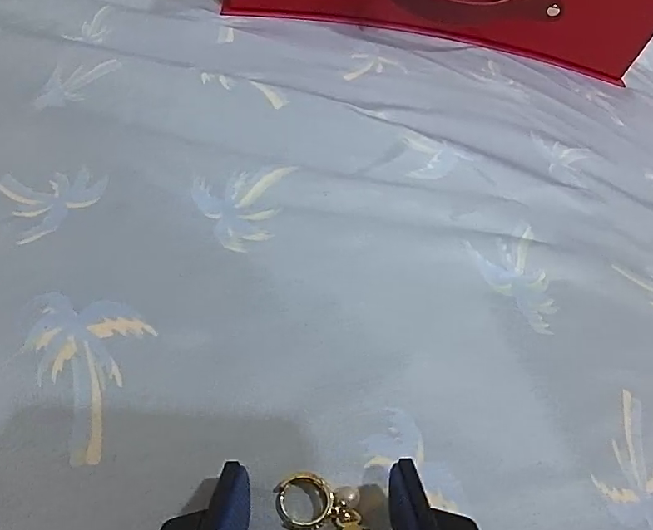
Is the surface at <19, 295> nearer to the camera than the surface at <140, 57>, or the other way round?
=> surface at <19, 295>
How far is the surface at <592, 477> from me, looking through this camera? Use cm. Leave out the unit.
=> 13.6
Say the depth of the surface at <378, 338>. Use cm. Leave out the unit.
=> 15.9
In three-dimensional space, how far apart are the surface at <140, 57> and the surface at <484, 23>? Use cm. Leave out the unit.
=> 23.2
Is the surface at <527, 408> more remote from the camera than the surface at <484, 23>? True or false?
=> false
